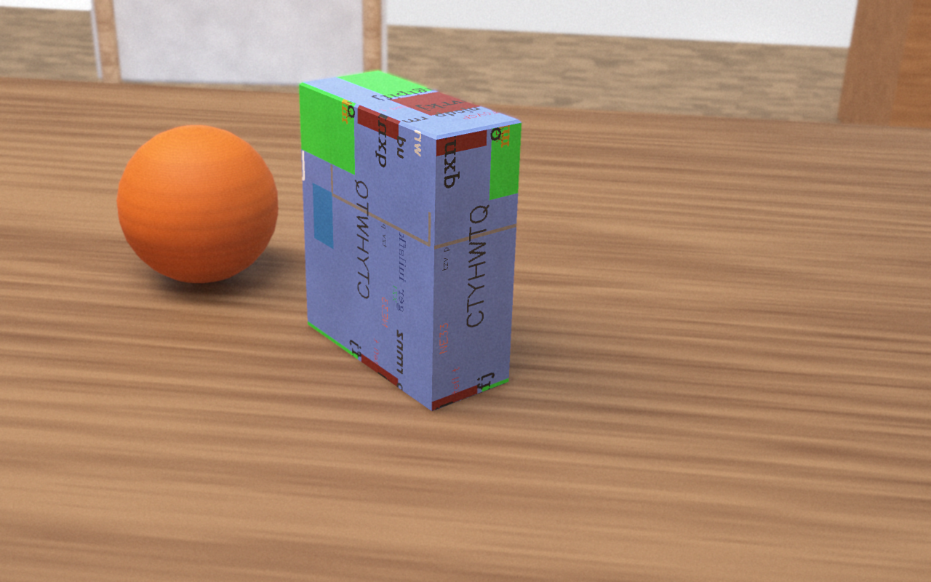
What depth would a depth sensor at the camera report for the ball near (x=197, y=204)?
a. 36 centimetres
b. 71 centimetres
a
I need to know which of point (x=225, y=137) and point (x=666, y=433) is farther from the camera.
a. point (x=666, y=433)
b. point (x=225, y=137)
b
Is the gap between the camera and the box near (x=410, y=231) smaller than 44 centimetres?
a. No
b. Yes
b
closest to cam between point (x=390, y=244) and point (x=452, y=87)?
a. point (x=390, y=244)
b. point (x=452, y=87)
a
